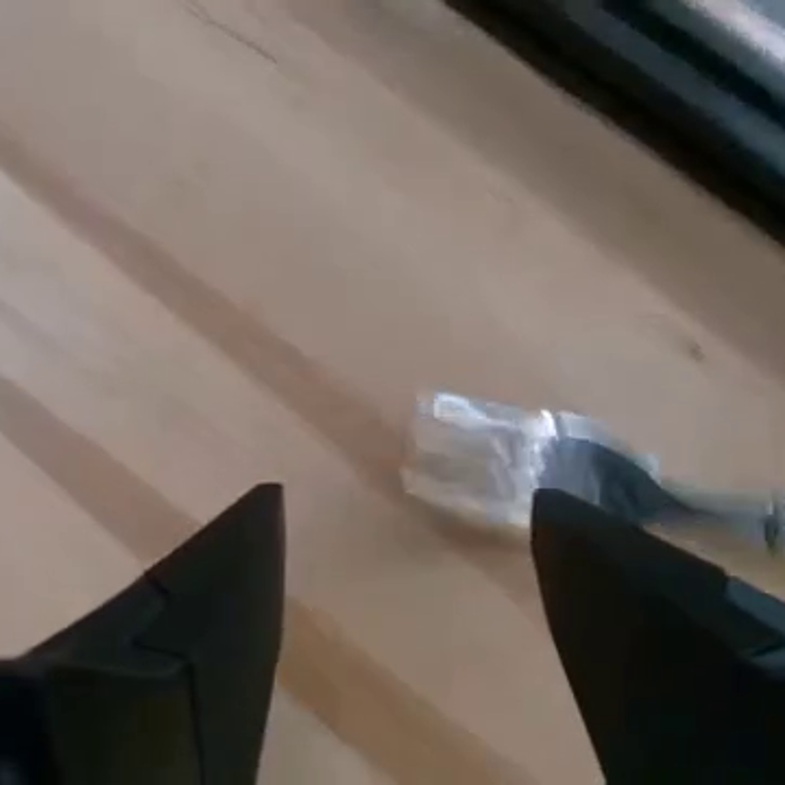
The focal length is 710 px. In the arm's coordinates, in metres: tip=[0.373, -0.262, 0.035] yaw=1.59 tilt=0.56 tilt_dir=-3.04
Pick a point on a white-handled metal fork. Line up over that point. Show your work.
White-handled metal fork: at (674, 506)
Going straight down, the gripper lands at: (421, 517)
Gap right in the image ≈ 0.052 m
Gap up in the image ≈ 0.001 m
Image right, in the arm's axes = (cos(yaw), sin(yaw)) = (cos(1.59), sin(1.59)) = (-0.019, 1.000)
Image up, in the arm's axes = (-sin(yaw), cos(yaw)) = (-1.000, -0.019)
Move = gap right × image right + gap up × image up = 0.052 × (-0.019, 1.000) + 0.001 × (-1.000, -0.019) = (-0.002, 0.052) m
New position = tip + move = (0.373, -0.262) + (-0.002, 0.052) = (0.371, -0.210) m
Distance to move = √((-0.002)² + 0.052²) = 0.052 m
Lined up already (within 0.02 m)? 0.052 ≥ 0.02, so no
